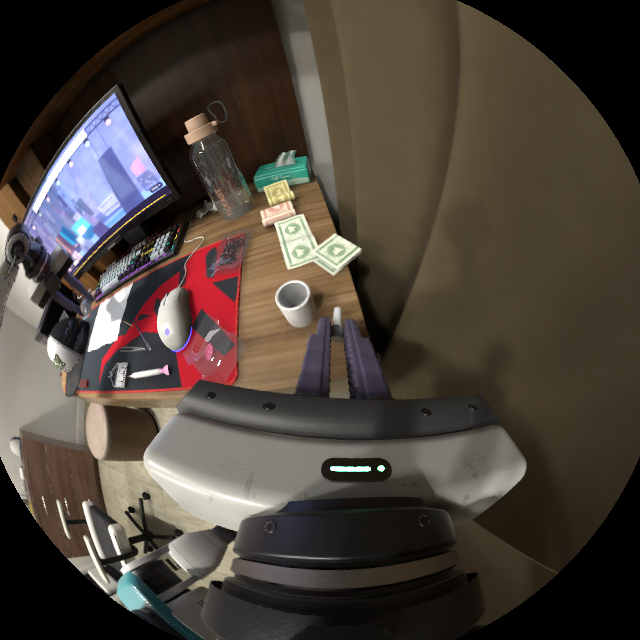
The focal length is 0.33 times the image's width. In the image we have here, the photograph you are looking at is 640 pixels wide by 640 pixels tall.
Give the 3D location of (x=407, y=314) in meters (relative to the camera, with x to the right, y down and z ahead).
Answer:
(0.103, -0.006, 0.232)

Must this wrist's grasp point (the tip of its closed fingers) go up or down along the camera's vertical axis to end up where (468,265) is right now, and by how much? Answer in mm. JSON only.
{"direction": "up", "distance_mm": 54}

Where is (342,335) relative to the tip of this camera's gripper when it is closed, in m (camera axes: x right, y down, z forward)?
(0.005, 0.006, -0.007)

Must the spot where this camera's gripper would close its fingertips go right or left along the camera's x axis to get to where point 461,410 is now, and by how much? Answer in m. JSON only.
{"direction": "right", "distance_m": 0.040}

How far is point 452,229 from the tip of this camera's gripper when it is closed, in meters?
0.14

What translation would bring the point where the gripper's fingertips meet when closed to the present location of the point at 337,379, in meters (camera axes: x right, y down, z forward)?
(0.003, 0.060, 0.030)

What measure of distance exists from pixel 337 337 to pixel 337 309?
0.03 metres

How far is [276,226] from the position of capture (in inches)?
14.28

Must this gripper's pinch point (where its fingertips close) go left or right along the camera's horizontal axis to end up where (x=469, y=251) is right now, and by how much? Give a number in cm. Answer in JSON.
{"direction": "right", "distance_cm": 9.6}

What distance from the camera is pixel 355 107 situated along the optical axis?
0.17 meters

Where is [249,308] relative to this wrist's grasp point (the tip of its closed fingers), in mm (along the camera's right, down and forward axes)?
(-121, -26, 89)

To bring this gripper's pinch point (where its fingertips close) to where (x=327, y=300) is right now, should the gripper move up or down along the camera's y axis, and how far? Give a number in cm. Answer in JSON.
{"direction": "up", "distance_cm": 3.6}

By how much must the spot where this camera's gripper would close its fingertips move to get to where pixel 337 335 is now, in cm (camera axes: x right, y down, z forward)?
(0.0, 0.5, -0.9)

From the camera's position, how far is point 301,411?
68 millimetres

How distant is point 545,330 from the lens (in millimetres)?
106

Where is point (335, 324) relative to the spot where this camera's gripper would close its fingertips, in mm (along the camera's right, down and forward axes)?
(-2, -5, -2)

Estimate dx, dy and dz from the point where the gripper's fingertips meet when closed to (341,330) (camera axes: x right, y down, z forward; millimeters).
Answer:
(4, 1, -5)

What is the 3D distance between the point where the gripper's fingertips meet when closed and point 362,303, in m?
0.43
